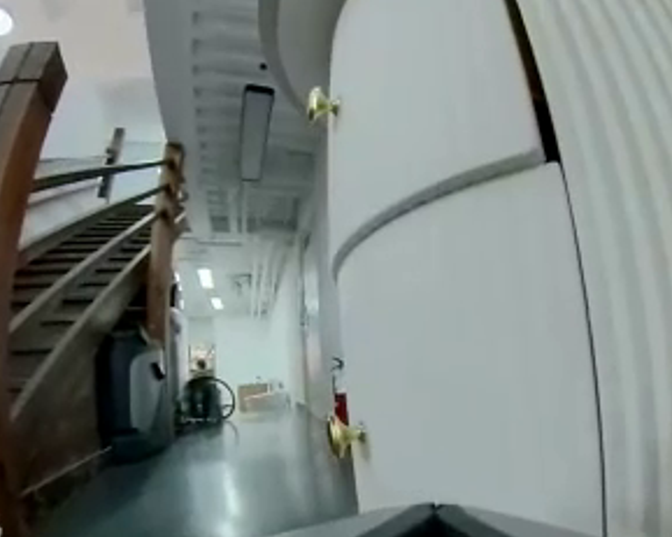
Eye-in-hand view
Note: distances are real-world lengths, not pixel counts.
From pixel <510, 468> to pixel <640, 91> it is sixteen centimetres.
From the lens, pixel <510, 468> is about eleven centimetres away.
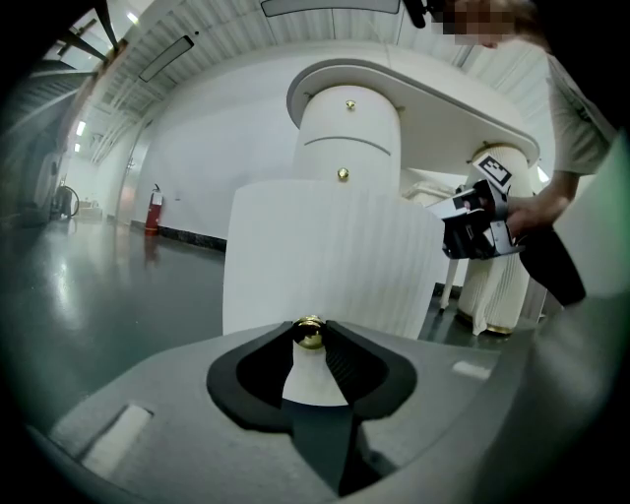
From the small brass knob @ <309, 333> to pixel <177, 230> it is one hundred fifty-five centimetres.
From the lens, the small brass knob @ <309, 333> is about ten centimetres away.
